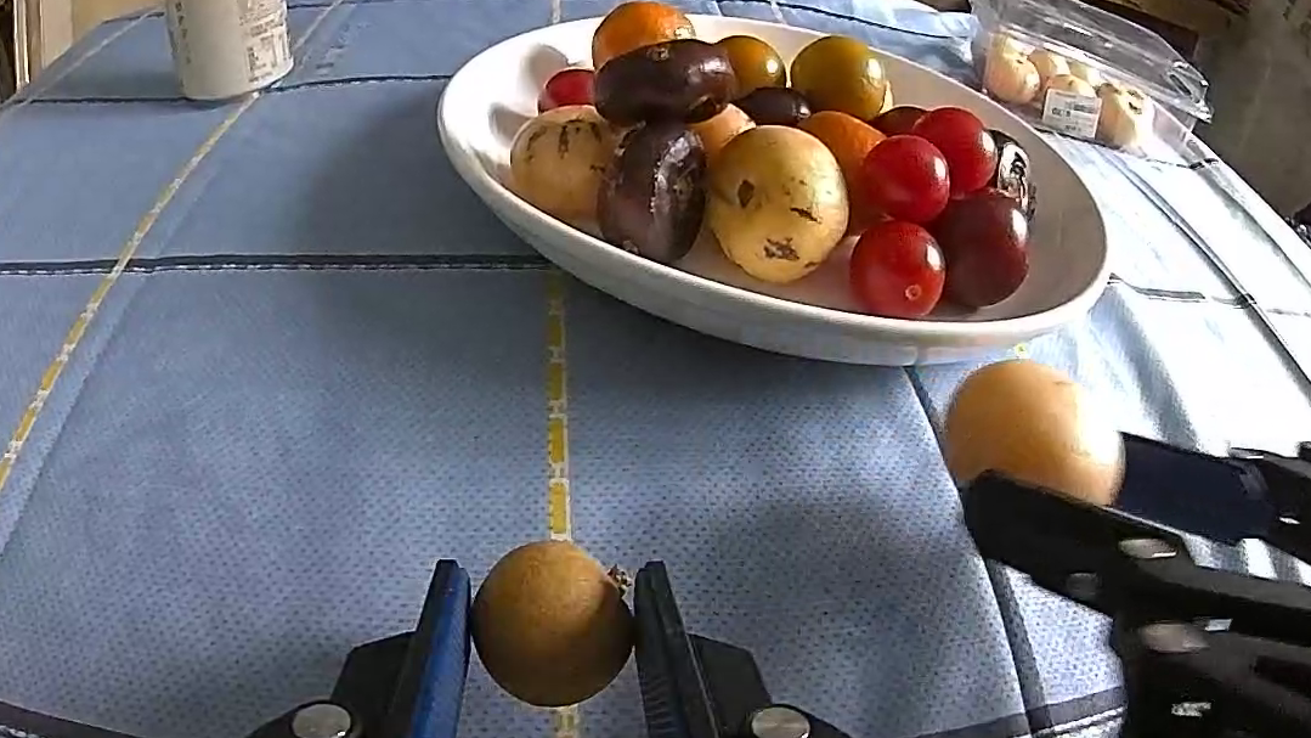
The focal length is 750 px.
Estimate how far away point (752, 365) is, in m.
0.21
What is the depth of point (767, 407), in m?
0.20
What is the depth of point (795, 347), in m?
0.18
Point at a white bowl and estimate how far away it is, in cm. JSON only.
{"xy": [701, 293], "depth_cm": 17.4}
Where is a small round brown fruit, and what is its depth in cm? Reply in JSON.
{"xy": [546, 621], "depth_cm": 11.4}
